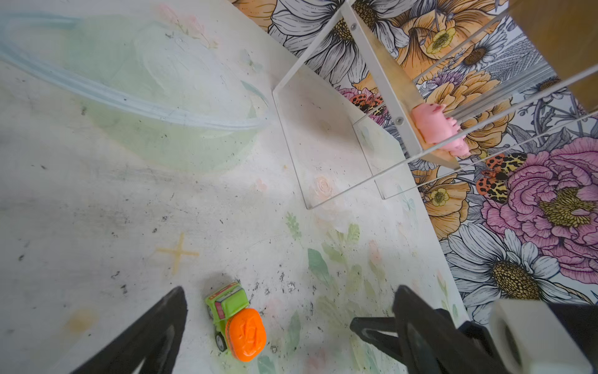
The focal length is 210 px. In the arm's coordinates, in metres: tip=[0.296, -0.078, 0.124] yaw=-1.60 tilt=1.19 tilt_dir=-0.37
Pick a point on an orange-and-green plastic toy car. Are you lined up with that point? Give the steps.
Orange-and-green plastic toy car: pixel (237, 320)
Going straight down, the gripper lands at: (196, 316)
Offset right in the image: about 0.019 m
Offset up in the image: about -0.003 m
Image right, in the arm's axes = (cos(yaw), sin(yaw)) = (cos(-1.60), sin(-1.60)) = (-0.029, -1.000)
Image up, in the arm's axes = (-sin(yaw), cos(yaw)) = (1.000, -0.029)
Move = offset right * image right + offset up * image up = 0.019 * (-0.029, -1.000) + (-0.003) * (1.000, -0.029) = (-0.004, -0.019) m
New position = tip + move = (0.296, -0.078) + (-0.004, -0.019) = (0.292, -0.097) m
Distance to move = sqrt((-0.004)^2 + (-0.019)^2) = 0.019 m
Lined up (within 0.02 m)? 0.019 < 0.02, so yes
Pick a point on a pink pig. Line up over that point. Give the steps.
Pink pig: pixel (437, 127)
Going straight down, the gripper lands at: (196, 316)
Offset right in the image: about 0.152 m
Offset up in the image: about 0.155 m
Image right, in the arm's axes = (cos(yaw), sin(yaw)) = (cos(-1.60), sin(-1.60)) = (-0.029, -1.000)
Image up, in the arm's axes = (-sin(yaw), cos(yaw)) = (1.000, -0.029)
Move = offset right * image right + offset up * image up = 0.152 * (-0.029, -1.000) + 0.155 * (1.000, -0.029) = (0.151, -0.156) m
New position = tip + move = (0.296, -0.078) + (0.151, -0.156) = (0.447, -0.234) m
Distance to move = sqrt(0.151^2 + (-0.156)^2) = 0.217 m
Lined up to begin with (within 0.02 m)? 0.217 >= 0.02, so no
